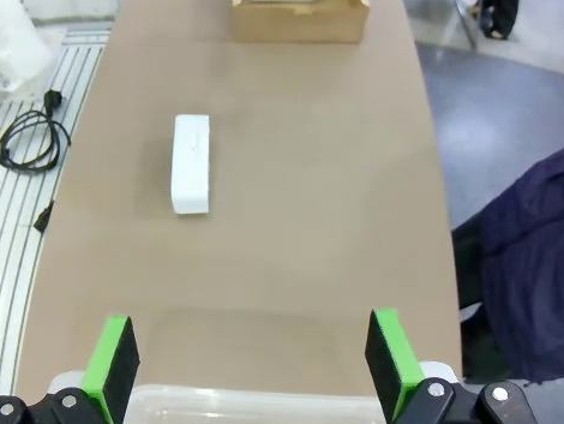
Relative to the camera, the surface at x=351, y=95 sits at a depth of 73 cm.
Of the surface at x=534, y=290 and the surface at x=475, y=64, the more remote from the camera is the surface at x=475, y=64.
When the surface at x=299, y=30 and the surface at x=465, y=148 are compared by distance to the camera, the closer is the surface at x=299, y=30.
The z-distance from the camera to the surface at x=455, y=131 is 187 cm.
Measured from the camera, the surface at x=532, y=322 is 61 cm away.
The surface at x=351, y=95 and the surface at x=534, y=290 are 44 cm apart.
